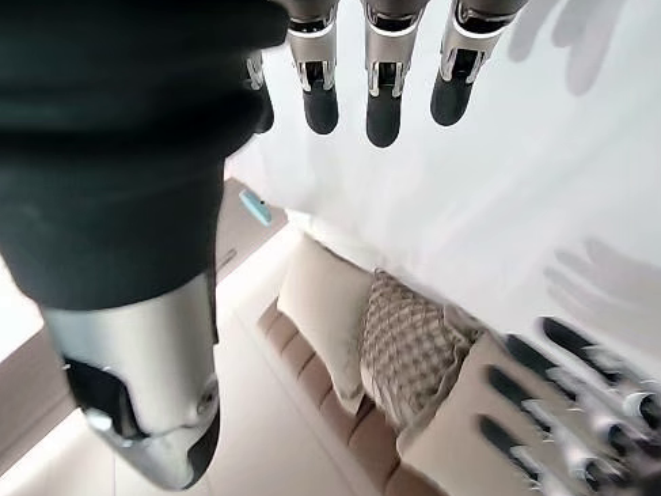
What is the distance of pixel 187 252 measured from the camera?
6.8 centimetres

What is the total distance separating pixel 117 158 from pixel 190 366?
4.1 cm

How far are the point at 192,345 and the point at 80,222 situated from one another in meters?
0.03

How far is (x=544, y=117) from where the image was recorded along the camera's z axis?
253 millimetres

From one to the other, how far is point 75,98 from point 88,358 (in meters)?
0.04

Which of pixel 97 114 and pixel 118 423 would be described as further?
pixel 118 423

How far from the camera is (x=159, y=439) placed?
0.260 ft

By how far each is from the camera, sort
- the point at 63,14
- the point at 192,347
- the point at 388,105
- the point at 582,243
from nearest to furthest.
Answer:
the point at 63,14 < the point at 192,347 < the point at 388,105 < the point at 582,243

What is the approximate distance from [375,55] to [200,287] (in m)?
0.12

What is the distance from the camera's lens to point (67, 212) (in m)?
0.06

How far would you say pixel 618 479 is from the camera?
228 millimetres

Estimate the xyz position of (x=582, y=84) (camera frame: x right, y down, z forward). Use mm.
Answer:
(130, -84, 221)

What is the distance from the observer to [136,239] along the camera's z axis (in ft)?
0.20

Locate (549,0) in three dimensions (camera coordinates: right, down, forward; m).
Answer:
(0.104, -0.118, 0.204)

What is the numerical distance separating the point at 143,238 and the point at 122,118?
0.02 m

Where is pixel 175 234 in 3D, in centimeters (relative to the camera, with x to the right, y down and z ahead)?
(-2.3, -0.2, 6.4)

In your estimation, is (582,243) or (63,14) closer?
(63,14)

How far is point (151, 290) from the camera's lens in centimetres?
6.7

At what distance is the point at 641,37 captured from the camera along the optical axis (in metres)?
0.19

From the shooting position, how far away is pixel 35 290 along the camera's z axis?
6.4 centimetres

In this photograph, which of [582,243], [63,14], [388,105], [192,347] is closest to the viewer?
[63,14]

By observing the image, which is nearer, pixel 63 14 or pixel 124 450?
pixel 63 14

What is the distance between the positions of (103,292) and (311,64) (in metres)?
0.13
